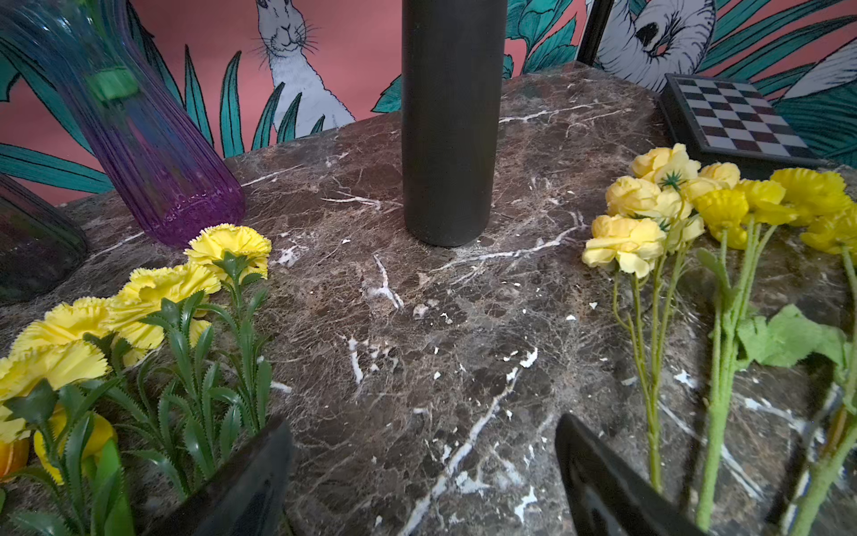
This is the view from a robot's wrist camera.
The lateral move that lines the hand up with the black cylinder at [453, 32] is 2.2 cm to the right.
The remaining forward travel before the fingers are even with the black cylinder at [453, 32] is 17.9 cm.
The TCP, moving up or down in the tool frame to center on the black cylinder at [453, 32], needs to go 12.4 cm up.
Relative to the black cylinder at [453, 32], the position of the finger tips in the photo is lower.
